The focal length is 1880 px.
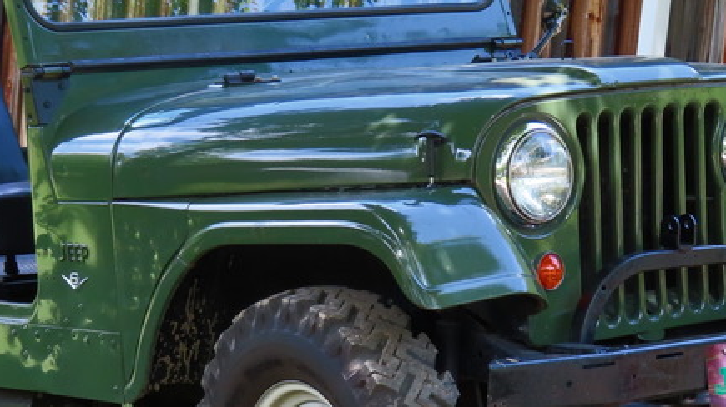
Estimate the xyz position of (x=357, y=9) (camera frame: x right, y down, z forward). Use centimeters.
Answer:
(-1, -56, 536)

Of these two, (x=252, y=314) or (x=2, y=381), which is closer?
(x=252, y=314)

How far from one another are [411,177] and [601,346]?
0.56 metres

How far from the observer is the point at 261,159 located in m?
4.25

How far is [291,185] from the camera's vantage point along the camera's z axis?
13.8 ft

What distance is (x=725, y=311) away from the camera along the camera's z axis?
4.42m

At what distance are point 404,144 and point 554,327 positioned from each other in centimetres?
53

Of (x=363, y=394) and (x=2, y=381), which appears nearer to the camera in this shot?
(x=363, y=394)

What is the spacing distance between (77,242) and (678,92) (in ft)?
5.03

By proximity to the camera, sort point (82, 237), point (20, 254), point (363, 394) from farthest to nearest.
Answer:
point (20, 254)
point (82, 237)
point (363, 394)

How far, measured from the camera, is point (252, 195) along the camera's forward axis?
427 cm

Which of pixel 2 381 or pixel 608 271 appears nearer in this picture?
pixel 608 271

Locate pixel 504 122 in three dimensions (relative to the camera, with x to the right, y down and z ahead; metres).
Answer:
(0.30, -0.17, 3.99)

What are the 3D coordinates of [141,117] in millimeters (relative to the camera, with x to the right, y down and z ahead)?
(-554, -214, 4673)

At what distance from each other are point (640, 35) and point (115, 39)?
3.61 meters

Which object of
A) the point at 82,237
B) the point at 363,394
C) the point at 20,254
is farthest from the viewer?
the point at 20,254

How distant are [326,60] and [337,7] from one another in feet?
0.63

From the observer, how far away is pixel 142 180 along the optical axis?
4.50 metres

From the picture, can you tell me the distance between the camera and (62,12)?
200 inches

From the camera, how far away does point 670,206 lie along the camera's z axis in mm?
4346

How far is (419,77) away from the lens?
4.50m

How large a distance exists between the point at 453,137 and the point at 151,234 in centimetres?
86

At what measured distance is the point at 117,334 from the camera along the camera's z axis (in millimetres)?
4579
